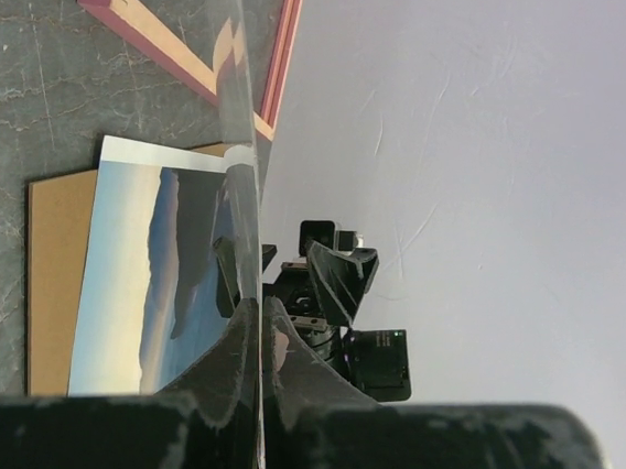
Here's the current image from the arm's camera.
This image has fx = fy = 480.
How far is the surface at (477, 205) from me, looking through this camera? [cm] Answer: ~77.4 centimetres
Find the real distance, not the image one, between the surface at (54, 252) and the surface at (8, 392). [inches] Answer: ~3.2 inches
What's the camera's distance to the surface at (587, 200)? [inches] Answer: ~29.7 inches
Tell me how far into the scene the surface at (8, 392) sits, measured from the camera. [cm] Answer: ~24.3 centimetres
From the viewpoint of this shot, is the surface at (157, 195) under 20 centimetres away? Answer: no
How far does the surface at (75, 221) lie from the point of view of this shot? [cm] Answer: ~26.6 centimetres
